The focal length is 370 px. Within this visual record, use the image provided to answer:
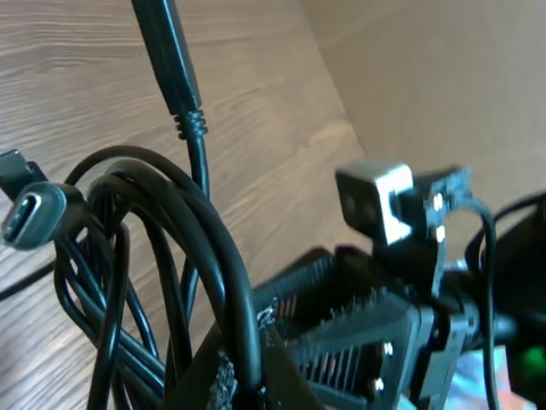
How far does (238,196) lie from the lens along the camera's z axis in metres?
0.486

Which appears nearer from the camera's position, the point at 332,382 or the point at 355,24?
the point at 332,382

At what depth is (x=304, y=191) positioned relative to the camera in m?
0.624

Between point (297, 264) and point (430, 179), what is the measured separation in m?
0.093

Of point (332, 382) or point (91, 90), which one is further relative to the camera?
point (91, 90)

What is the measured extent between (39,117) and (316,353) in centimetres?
29.3

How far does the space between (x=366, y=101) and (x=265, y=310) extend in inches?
28.93

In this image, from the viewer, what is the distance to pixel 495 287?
224 mm

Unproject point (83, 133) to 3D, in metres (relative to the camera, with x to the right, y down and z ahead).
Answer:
(-0.175, -0.066, 0.331)

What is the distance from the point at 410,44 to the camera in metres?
0.768

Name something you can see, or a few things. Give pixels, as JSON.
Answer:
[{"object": "oval plug", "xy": [31, 216]}]

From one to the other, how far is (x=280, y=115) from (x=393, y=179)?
0.460 meters

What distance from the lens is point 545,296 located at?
0.681ft

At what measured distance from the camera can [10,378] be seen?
0.241 m

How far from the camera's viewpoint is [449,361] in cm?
18.8

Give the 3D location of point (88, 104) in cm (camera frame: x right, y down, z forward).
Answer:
(-17.6, -9.6, 34.2)

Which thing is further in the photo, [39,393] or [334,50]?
[334,50]

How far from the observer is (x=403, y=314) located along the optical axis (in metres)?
0.173
